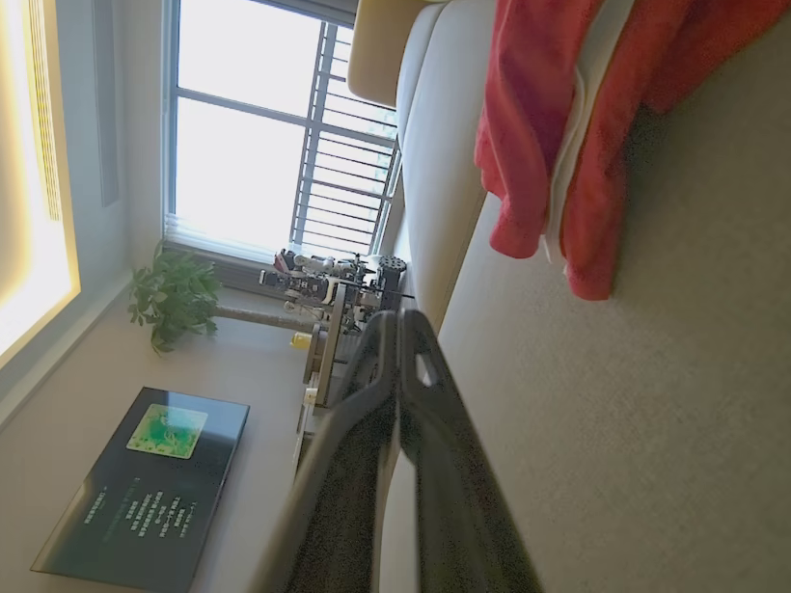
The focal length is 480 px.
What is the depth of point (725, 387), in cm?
15.6
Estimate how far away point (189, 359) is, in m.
3.67
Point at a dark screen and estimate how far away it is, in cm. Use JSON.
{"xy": [146, 488], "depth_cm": 266.9}
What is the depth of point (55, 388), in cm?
317.0
